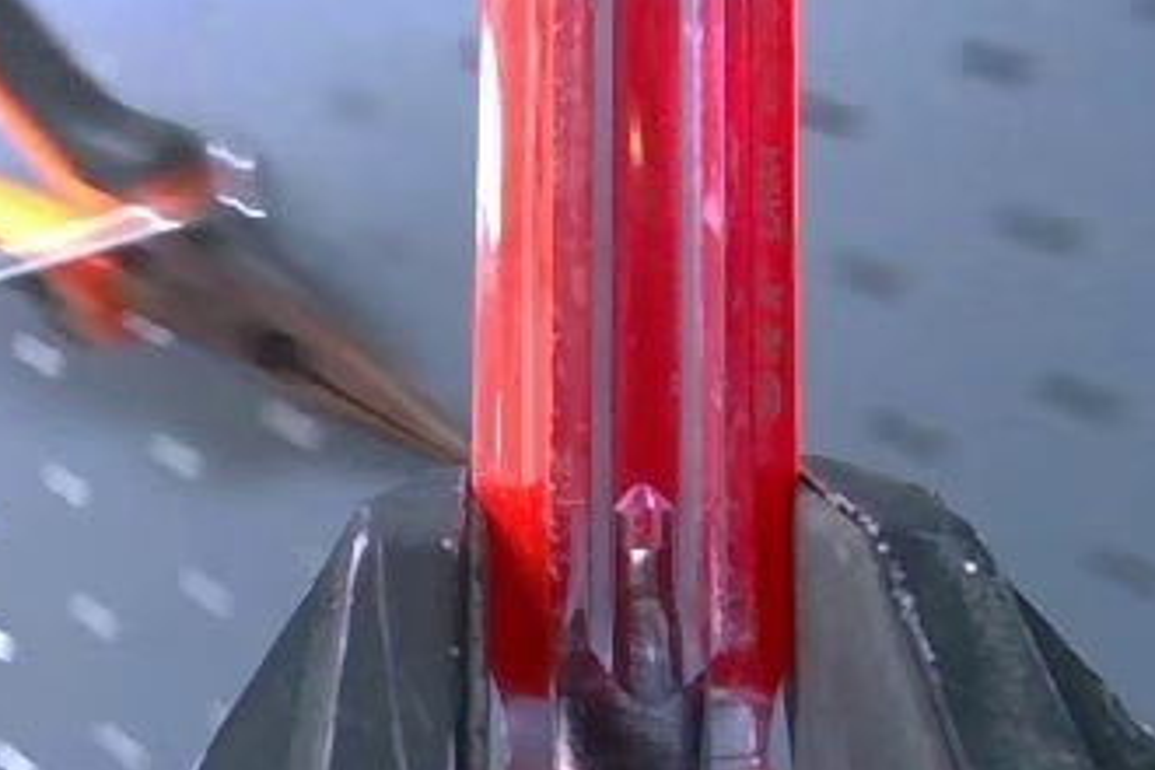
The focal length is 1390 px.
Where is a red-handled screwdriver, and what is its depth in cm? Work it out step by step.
Location: (635, 439)
Endpoints: (474, 477), (796, 477)
Span in pixels = 796 − 474 = 322 px
Actual span ≈ 2.3 cm
Depth = focal length × actual span / span in pixels = 1390 × 2.3 / 322 = 9.9 cm
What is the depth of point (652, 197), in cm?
9.6
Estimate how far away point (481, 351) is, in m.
0.101
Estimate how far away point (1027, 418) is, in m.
0.221
